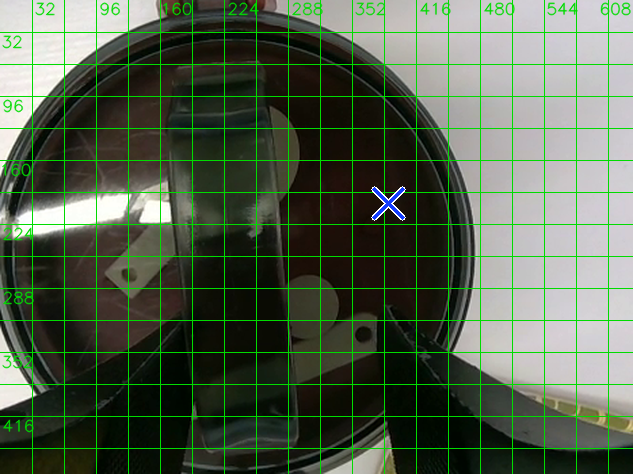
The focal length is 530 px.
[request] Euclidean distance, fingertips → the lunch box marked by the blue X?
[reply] About 48 mm
